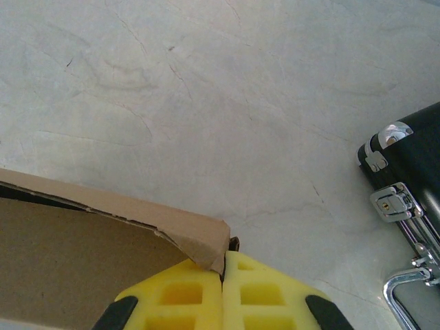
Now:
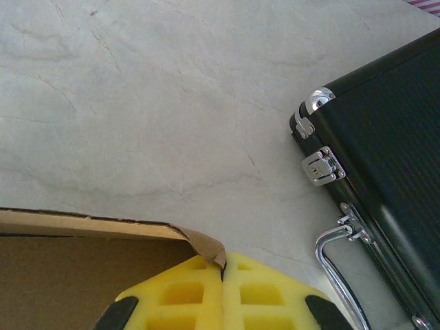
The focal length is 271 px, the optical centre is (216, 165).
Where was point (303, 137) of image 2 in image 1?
[373, 170]
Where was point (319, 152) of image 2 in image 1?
[392, 187]
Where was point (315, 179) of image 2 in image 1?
[386, 215]
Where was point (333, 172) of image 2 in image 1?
[409, 209]
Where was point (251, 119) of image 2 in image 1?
[316, 148]
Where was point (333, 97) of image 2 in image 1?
[411, 132]
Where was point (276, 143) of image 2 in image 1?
[341, 173]
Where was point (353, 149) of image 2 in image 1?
[434, 188]
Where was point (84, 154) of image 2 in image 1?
[157, 175]
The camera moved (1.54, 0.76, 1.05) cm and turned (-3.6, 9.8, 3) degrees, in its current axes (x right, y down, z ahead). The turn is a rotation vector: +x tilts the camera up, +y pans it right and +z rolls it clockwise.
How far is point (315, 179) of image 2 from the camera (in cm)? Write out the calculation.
In image 1: (386, 215)
Lens distortion: small
Corrected for the turn = (386, 215) rotated by (3.6, -9.8, -3) degrees = (328, 187)
Shift in x = 328 − 315 = 13 px
Pixels from centre = 328 − 216 = 112 px
Depth = (focal length × move right − pixels from centre × move ahead) ÷ shift = (271 × 1.54 − 112 × 1.05) ÷ 13 = (417.34 − 117.6) ÷ 13 = 299.74 ÷ 13 = 23.1 cm
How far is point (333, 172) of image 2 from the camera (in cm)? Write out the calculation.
In image 1: (409, 209)
Lens distortion: small
Corrected for the turn = (409, 209) rotated by (3.6, -9.8, -3) degrees = (347, 180)
Shift in x = 347 − 333 = 14 px
Pixels from centre = 347 − 216 = 131 px
Depth = (focal length × move right − pixels from centre × move ahead) ÷ shift = (271 × 1.54 − 131 × 1.05) ÷ 14 = (417.34 − 137.55) ÷ 14 = 279.79 ÷ 14 = 20.0 cm
